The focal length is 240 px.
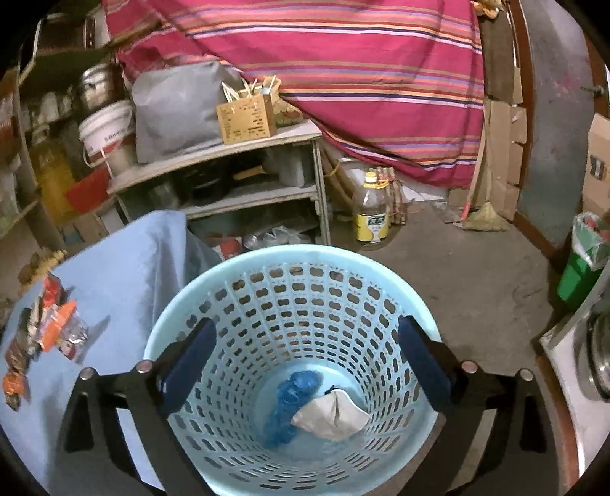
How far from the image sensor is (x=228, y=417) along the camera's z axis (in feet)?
0.77

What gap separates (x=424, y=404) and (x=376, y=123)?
1.04 m

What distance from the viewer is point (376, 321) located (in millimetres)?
241

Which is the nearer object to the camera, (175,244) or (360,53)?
(175,244)

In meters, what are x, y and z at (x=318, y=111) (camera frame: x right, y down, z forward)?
(0.050, -0.573, 0.847)

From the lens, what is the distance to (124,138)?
70.4cm

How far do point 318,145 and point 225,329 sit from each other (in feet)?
1.76

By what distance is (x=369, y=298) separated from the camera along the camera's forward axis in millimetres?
239

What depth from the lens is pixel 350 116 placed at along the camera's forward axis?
86.6 cm

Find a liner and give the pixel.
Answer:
(586, 241)

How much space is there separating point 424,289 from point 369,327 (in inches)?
26.59

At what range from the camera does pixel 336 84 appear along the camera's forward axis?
77.6cm

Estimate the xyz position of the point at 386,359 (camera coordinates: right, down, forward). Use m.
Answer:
(0.090, 0.122, 0.232)

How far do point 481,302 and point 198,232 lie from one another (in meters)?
1.21

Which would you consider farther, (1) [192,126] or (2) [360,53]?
(2) [360,53]

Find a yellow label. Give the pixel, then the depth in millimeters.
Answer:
[363,229], 964 millimeters

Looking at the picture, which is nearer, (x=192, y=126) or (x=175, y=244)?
(x=175, y=244)

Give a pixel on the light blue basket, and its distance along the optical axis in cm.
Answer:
(244, 305), 27.5 cm

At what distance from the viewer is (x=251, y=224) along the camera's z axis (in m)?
0.99

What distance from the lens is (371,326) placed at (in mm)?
253
